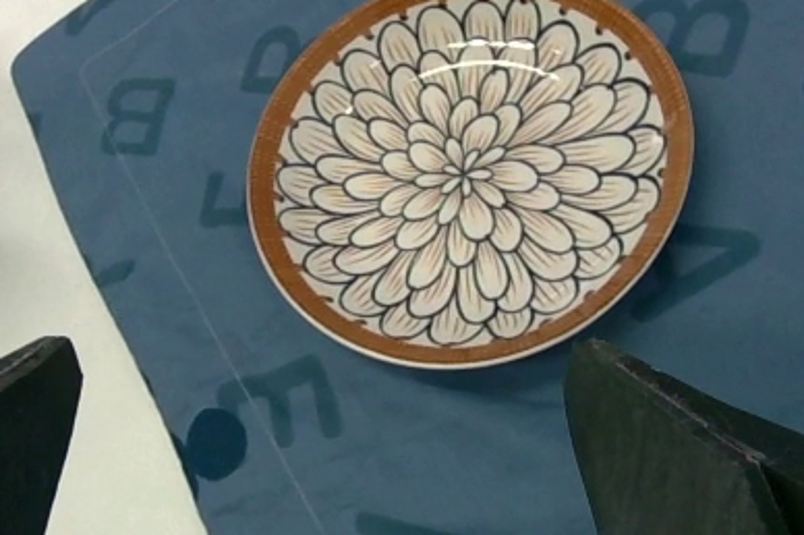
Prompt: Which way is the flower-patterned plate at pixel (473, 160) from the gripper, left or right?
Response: right

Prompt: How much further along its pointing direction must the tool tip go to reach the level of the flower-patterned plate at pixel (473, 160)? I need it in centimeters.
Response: 21.1

